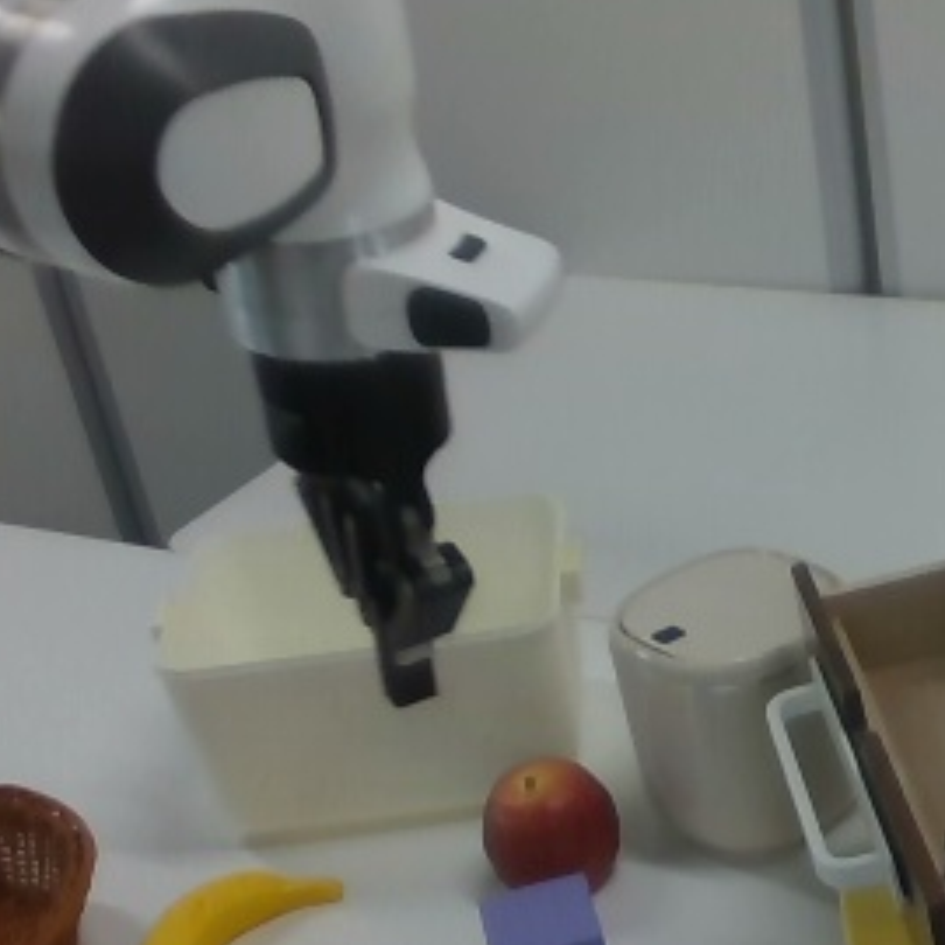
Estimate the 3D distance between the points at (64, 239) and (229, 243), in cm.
5.4
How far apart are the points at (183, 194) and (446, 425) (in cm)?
18.5
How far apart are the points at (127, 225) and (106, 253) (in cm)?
1.4
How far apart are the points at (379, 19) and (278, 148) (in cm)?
7.5
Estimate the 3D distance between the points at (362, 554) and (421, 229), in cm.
14.3
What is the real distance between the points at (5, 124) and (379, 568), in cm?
25.0
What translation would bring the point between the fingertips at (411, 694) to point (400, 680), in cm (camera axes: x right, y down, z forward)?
-0.2, -0.6, -1.7
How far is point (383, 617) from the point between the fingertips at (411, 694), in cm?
5.6
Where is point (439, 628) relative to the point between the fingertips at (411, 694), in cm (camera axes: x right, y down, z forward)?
2.0, -2.7, -4.7
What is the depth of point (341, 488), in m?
0.894
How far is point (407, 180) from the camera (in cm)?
80.2
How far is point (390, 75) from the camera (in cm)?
77.6
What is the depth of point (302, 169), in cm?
73.8
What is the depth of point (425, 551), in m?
0.865
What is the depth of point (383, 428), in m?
0.843
